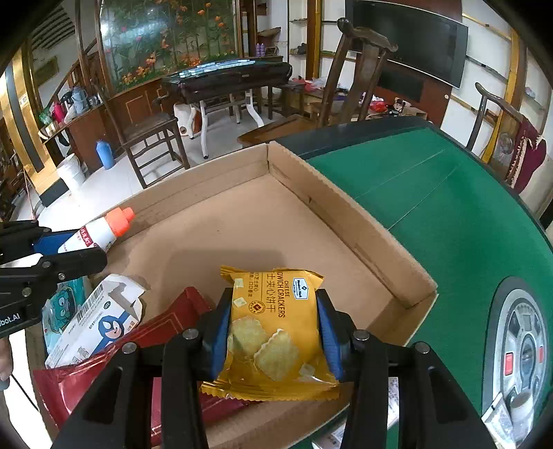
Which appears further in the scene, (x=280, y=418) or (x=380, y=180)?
(x=380, y=180)

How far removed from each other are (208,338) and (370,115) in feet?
6.472

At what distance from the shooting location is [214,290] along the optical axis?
146 mm

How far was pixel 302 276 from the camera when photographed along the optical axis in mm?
118

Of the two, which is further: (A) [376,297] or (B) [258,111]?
(B) [258,111]

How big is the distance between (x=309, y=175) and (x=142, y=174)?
6.304ft

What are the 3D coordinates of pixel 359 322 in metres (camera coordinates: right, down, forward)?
(0.059, 0.057, 0.128)

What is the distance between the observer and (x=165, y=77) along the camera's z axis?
4.190ft

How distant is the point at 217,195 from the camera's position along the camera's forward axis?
0.208 m

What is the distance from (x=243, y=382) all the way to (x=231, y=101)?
217.6 cm

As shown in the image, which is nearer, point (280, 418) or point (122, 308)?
point (280, 418)

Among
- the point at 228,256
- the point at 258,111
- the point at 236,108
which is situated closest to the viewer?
the point at 228,256

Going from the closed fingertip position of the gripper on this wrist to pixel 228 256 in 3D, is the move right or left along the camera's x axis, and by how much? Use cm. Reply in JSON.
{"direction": "left", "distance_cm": 3.6}

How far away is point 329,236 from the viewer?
17.3 cm

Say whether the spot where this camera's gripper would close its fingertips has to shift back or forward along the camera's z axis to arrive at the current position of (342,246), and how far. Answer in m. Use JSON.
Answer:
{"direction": "forward", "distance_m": 0.038}

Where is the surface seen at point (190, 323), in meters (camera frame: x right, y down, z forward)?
(-0.049, 0.050, 0.110)

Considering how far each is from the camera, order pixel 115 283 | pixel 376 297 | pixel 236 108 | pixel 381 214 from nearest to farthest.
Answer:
pixel 115 283
pixel 376 297
pixel 381 214
pixel 236 108

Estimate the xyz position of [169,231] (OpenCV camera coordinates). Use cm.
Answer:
(-9.6, -0.7, 18.0)

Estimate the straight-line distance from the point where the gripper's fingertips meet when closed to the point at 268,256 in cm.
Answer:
4.1

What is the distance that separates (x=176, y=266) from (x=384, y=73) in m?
2.447

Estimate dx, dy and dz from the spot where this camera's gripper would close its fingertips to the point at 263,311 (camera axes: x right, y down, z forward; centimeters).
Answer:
(-0.6, -0.1, -2.9)

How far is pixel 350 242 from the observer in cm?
16.1

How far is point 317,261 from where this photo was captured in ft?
0.524

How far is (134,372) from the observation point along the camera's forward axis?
0.051 metres

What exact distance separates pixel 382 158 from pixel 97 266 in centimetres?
35.4

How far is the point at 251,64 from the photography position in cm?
118.2

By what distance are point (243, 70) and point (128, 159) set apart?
1594mm
